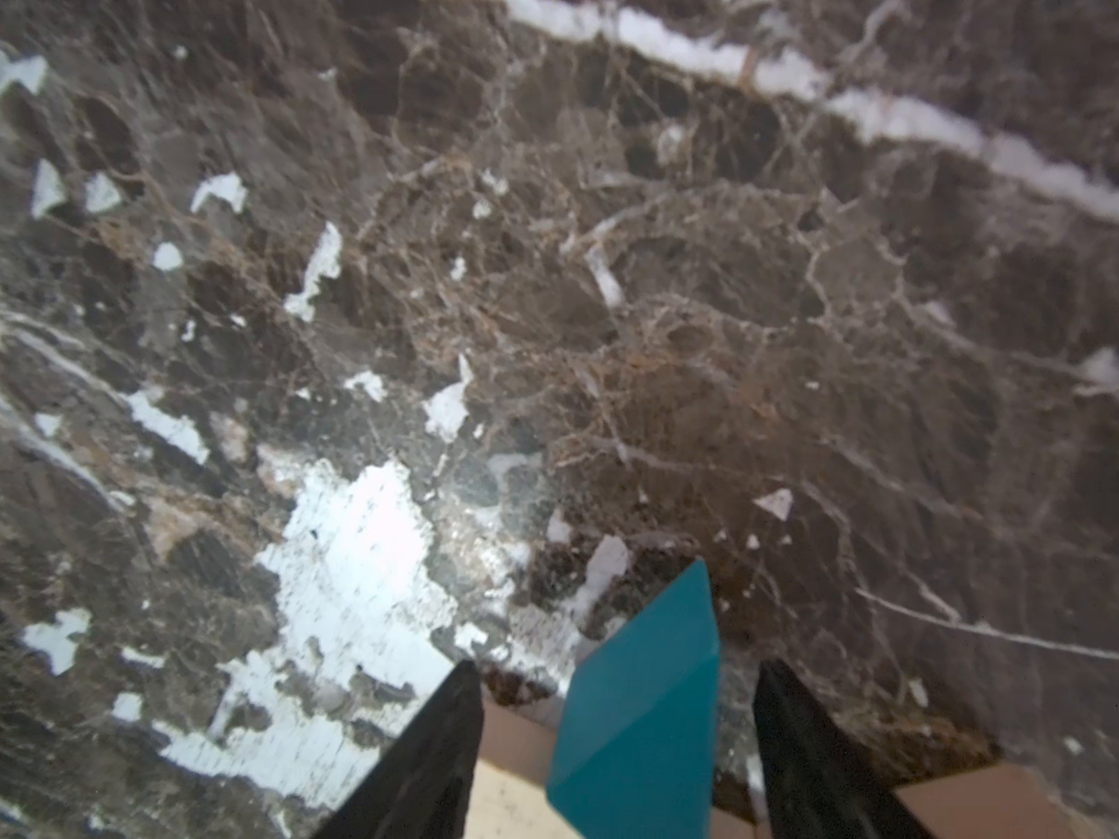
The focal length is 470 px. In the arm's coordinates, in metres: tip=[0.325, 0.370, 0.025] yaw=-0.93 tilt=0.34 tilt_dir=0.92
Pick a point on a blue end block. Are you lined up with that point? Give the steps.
Blue end block: at (632, 761)
Where the gripper would land: (619, 689)
Error right in the picture ≈ 0.004 m
Error up in the picture ≈ -0.001 m
Picture right, in the arm's axes = (cos(yaw), sin(yaw)) = (cos(-0.93), sin(-0.93)) = (0.598, -0.802)
Picture up, in the arm's axes = (-sin(yaw), cos(yaw)) = (0.802, 0.598)
Move = error right · picture right + error up · picture up = 0.004 · (0.598, -0.802) + (-0.001) · (0.802, 0.598) = (0.002, -0.004) m
New position = tip + move = (0.325, 0.370) + (0.002, -0.004) = (0.327, 0.366) m
Distance to move = √(0.002² + (-0.004)²) = 0.004 m
Lined up (within 0.02 m)? 0.004 < 0.02, so yes
